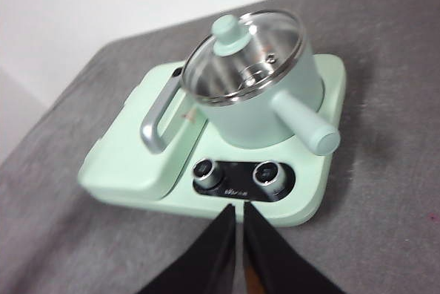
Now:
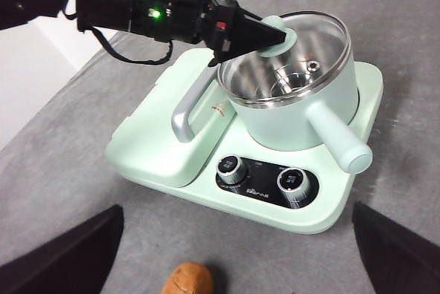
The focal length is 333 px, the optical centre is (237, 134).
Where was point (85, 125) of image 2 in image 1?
[59, 158]
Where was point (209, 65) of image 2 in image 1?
[173, 75]
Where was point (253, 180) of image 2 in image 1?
[230, 180]
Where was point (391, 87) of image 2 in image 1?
[355, 75]
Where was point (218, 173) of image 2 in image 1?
[194, 179]
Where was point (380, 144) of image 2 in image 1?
[352, 130]
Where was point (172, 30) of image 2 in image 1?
moved
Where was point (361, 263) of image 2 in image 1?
[347, 247]
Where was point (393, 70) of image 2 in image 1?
[355, 60]
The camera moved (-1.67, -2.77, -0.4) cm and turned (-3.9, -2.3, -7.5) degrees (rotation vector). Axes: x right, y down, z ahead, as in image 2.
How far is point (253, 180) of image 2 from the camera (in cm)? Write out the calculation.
In image 1: (230, 180)
Lens distortion: small
Without the rotation = (230, 180) rotated by (3.9, 2.3, 7.5) degrees = (239, 157)
Disparity in y = 157 - 180 = -23 px
Pixels from centre = 157 - 134 = 23 px
Depth = (focal length * move down - pixels from centre * move ahead) / disparity = (333 * (-2.77) - 23 * (-0.4)) / (-23) = (-922.41 - (-9.2)) / (-23) = -913.21 / (-23) = 39.7 cm
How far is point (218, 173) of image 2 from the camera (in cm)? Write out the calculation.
In image 1: (194, 179)
Lens distortion: small
Without the rotation = (194, 179) rotated by (3.9, 2.3, 7.5) degrees = (204, 151)
Disparity in y = 151 - 173 = -22 px
Pixels from centre = 151 - 134 = 17 px
Depth = (focal length * move down - pixels from centre * move ahead) / disparity = (333 * (-2.77) - 17 * (-0.4)) / (-22) = (-922.41 - (-6.8)) / (-22) = -915.61 / (-22) = 41.6 cm
